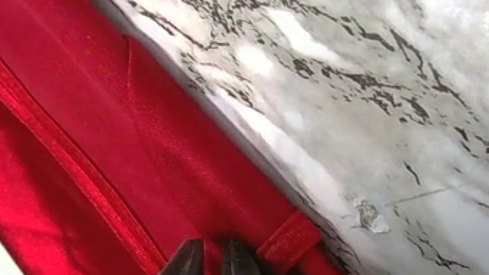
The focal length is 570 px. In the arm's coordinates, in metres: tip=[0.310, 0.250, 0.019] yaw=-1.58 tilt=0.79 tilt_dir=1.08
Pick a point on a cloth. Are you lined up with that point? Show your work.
Cloth: pixel (95, 168)
Where the gripper would land if lowered straight down: (215, 252)
Error right in the picture ≈ -0.055 m
Error up in the picture ≈ 0.004 m
Picture right, in the arm's axes = (cos(yaw), sin(yaw)) = (cos(-1.58), sin(-1.58)) = (-0.009, -1.000)
Picture up, in the arm's axes = (-sin(yaw), cos(yaw)) = (1.000, -0.009)
Move = error right · picture right + error up · picture up = -0.055 · (-0.009, -1.000) + 0.004 · (1.000, -0.009) = (0.004, 0.055) m
New position = tip + move = (0.310, 0.250) + (0.004, 0.055) = (0.314, 0.305) m
Distance to move = √(0.004² + 0.055²) = 0.055 m
Lined up (within 0.02 m)? 0.055 ≥ 0.02, so no
